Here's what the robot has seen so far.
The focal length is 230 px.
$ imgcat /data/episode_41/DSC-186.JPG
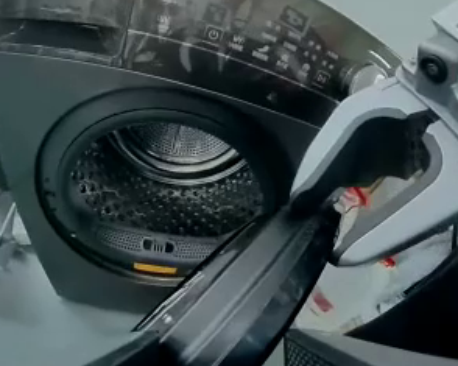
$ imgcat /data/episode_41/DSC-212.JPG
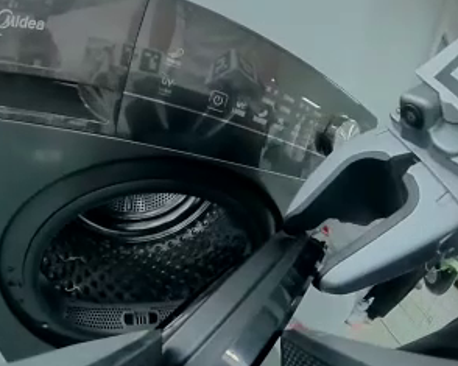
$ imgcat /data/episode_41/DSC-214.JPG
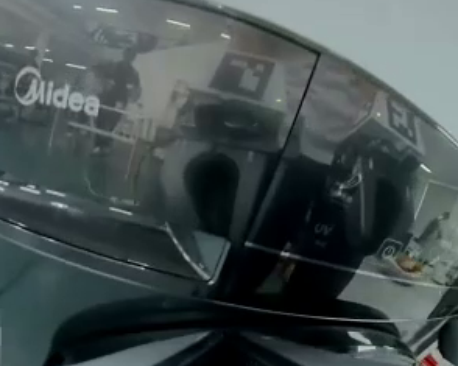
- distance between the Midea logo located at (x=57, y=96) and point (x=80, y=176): 3.6 centimeters
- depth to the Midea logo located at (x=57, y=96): 8.4 centimeters
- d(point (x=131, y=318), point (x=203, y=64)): 14.3 centimeters
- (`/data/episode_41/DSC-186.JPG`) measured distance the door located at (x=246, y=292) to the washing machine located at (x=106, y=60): 26.4 centimeters
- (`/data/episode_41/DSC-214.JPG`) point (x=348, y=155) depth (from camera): 10.1 centimeters
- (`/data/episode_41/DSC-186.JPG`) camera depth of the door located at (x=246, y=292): 9.9 centimeters
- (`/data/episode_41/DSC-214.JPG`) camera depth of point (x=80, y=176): 9.5 centimeters
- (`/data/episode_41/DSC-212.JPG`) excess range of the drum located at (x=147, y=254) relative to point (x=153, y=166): 20.7 centimeters
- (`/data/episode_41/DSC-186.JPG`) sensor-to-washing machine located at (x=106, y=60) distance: 22.7 centimeters
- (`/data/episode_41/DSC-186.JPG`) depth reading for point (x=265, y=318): 9.1 centimeters
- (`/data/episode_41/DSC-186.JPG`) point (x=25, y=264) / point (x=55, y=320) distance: 23.0 centimeters
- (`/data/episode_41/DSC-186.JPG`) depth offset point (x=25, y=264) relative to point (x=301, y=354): 53.1 centimeters
